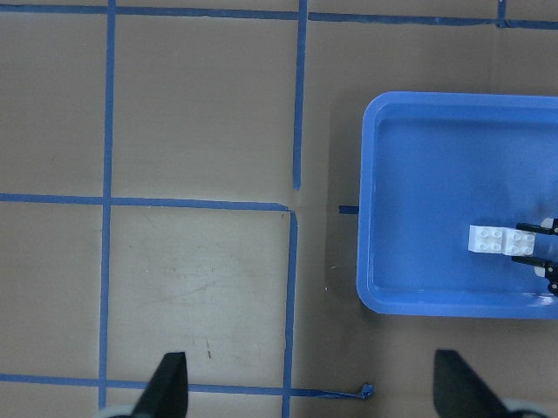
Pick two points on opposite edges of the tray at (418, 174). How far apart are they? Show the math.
True size ≈ 25.4 cm
Edge pixels: (456, 316), (463, 94)
Size in pixels = √((463 − 456)² + (316 − 94)²) = 222 px
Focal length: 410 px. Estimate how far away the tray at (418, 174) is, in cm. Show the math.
Distance = focal length × true size / size in pixels = 410 × 25.4 / 222 = 46.9 cm
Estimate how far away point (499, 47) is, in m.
0.483
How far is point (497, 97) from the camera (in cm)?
46.3
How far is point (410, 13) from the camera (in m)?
0.480
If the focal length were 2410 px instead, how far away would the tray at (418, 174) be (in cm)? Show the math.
Distance = focal length × true size / size in pixels = 2410 × 25.4 / 222 = 275.7 cm
